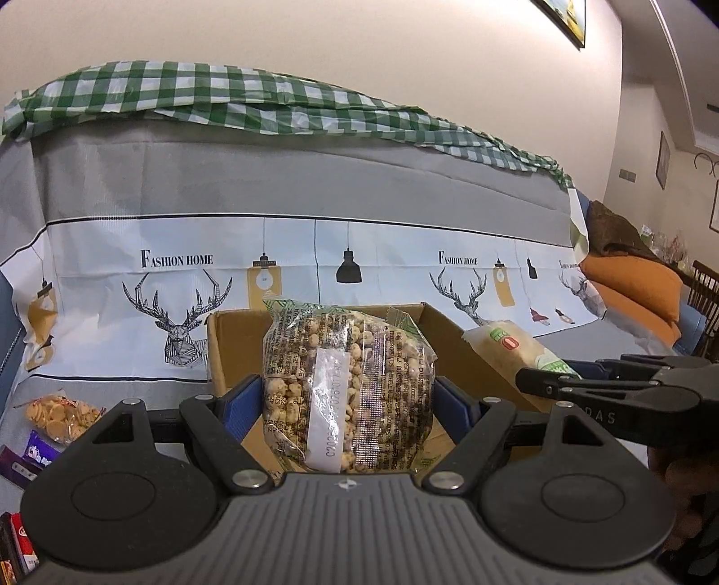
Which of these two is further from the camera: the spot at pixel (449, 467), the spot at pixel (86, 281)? The spot at pixel (86, 281)
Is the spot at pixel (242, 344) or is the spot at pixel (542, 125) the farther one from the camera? The spot at pixel (542, 125)
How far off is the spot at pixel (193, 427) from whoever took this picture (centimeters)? 7.6 cm
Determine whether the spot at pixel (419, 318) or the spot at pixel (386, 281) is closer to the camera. The spot at pixel (419, 318)
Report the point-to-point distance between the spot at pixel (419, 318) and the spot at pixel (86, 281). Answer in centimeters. 52.0 cm
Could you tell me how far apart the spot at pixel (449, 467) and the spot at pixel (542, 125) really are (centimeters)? 142.0 cm
